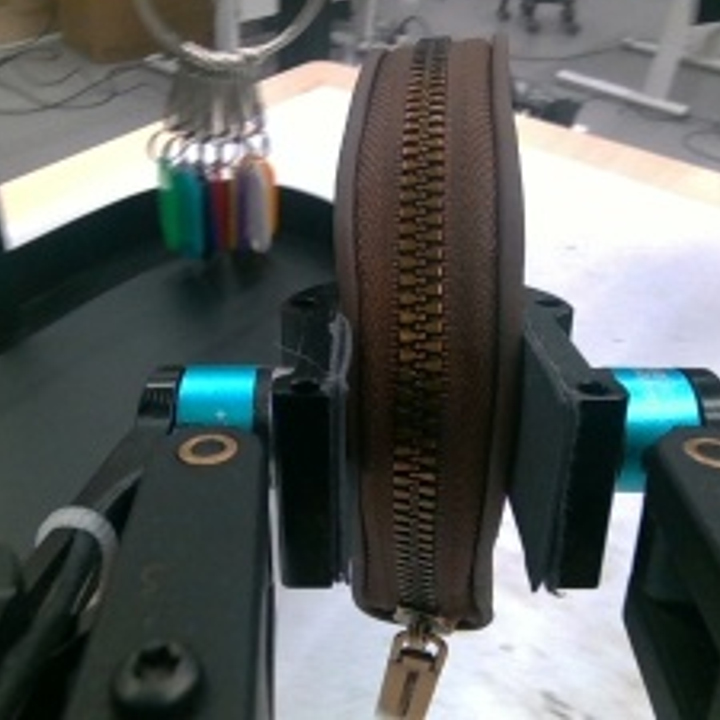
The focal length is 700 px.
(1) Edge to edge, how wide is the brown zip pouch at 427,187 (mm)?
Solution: Somewhere near 22 millimetres.
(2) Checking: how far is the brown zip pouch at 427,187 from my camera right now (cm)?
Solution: 8.9 centimetres from the camera.
